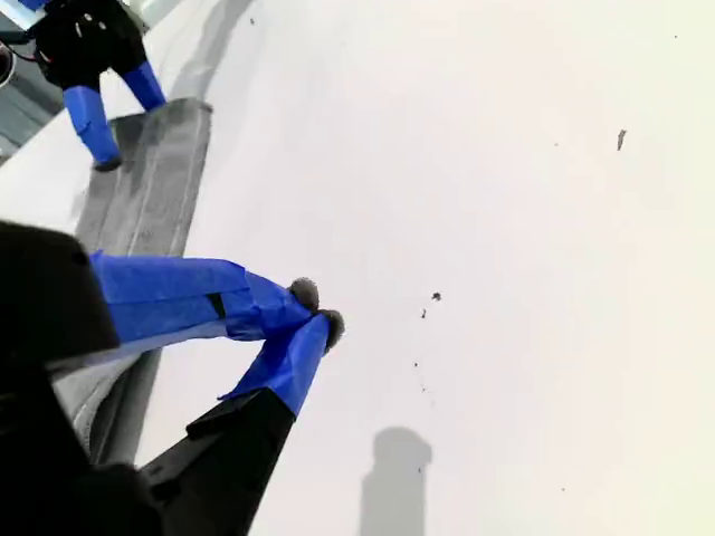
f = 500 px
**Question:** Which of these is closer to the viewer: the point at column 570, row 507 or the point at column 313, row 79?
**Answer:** The point at column 570, row 507 is in front.

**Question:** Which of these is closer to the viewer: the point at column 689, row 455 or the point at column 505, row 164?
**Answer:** The point at column 689, row 455 is in front.

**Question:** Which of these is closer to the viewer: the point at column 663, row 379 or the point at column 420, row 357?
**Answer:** The point at column 663, row 379 is in front.

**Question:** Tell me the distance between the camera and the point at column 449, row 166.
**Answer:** 0.240 m.

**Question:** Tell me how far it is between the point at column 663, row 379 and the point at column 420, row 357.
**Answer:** About 0.080 m apart.

